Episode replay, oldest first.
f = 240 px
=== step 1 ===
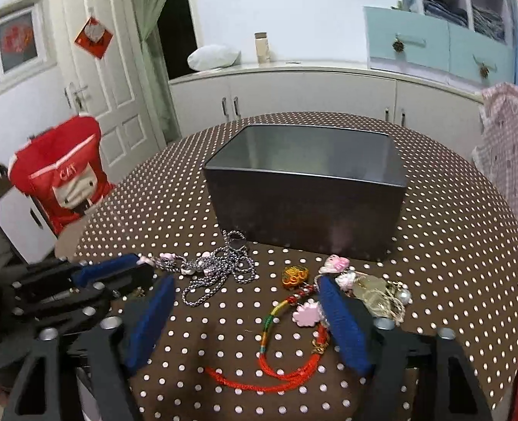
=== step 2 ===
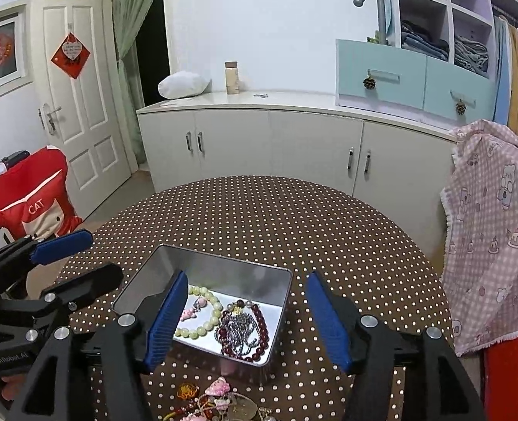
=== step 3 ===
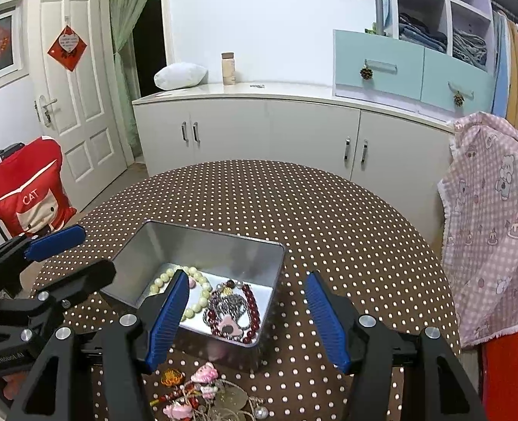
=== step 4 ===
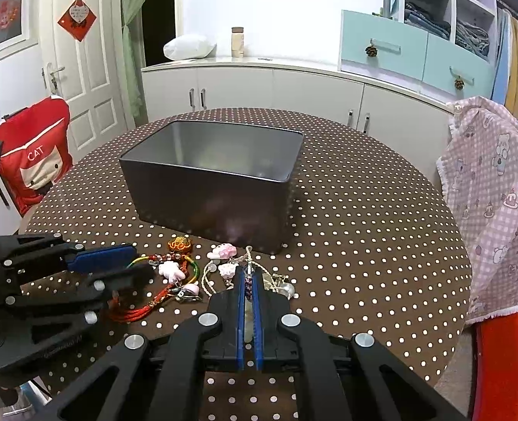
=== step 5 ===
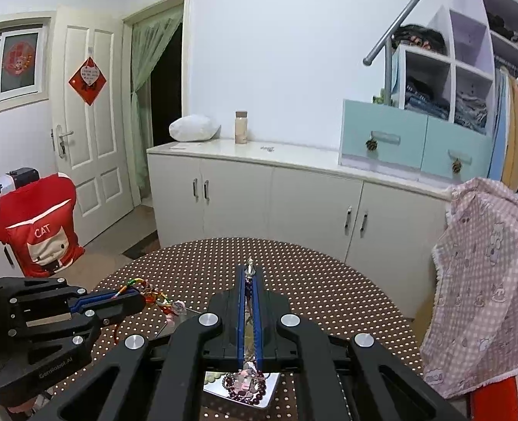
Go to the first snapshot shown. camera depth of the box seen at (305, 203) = 0.15 m
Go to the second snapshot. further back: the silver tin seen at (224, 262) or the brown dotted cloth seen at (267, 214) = The brown dotted cloth
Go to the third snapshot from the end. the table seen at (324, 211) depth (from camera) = 0.34 m
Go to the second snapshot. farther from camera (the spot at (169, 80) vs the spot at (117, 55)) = The spot at (117, 55)
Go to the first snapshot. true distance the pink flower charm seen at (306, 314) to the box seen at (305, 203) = 0.07 m
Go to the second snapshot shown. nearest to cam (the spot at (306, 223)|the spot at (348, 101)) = The spot at (306, 223)
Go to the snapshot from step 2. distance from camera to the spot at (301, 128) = 0.88 m
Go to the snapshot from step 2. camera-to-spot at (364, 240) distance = 0.32 m
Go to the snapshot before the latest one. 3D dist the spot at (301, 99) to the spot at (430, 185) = 0.74 m
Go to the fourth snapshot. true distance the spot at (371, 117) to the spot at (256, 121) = 0.64 m
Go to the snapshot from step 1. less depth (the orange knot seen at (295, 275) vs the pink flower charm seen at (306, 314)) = The pink flower charm
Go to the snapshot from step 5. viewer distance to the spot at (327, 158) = 1.09 m
